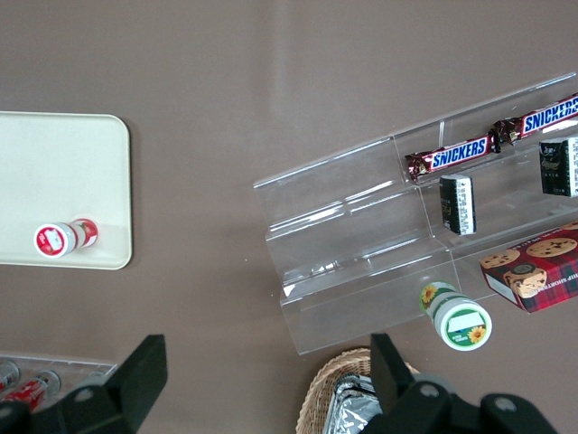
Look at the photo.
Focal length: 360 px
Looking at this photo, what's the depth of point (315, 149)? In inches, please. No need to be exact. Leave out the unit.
22
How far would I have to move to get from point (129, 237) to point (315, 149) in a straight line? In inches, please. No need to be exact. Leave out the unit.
14
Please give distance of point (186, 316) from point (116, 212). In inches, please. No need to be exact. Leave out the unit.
8
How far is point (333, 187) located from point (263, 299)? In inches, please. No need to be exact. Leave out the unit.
9
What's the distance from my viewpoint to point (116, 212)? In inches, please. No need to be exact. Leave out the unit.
24
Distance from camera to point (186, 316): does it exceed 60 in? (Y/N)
N
